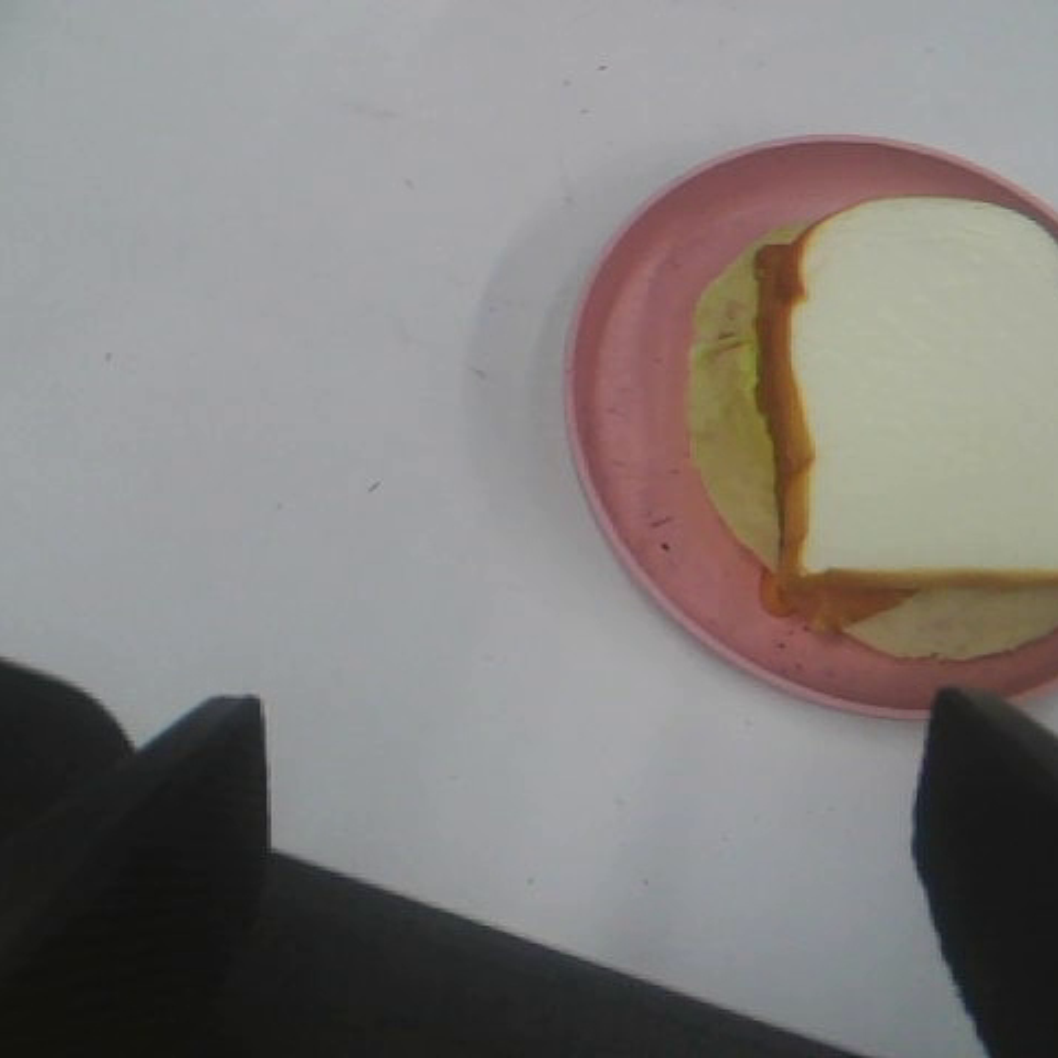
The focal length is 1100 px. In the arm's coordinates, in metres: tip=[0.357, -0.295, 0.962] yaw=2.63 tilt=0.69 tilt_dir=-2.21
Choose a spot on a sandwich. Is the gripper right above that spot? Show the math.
Sandwich: at (951, 395)
Where the gripper would land: (500, 819)
Error right in the image ~ 0.131 m
Error up in the image ~ 0.123 m
Image right, in the arm's axes = (cos(yaw), sin(yaw)) = (cos(2.63), sin(2.63)) = (-0.872, 0.490)
Image up, in the arm's axes = (-sin(yaw), cos(yaw)) = (-0.490, -0.872)
Move = error right * image right + error up * image up = 0.131 * (-0.872, 0.490) + 0.123 * (-0.490, -0.872) = (-0.175, -0.043) m
Target = tip + move = (0.357, -0.295) + (-0.175, -0.043) = (0.182, -0.338) m
Distance to move = sqrt((-0.175)**2 + (-0.043)**2) = 0.180 m
Lined up (within 0.02 m)? 0.180 >= 0.02, so no
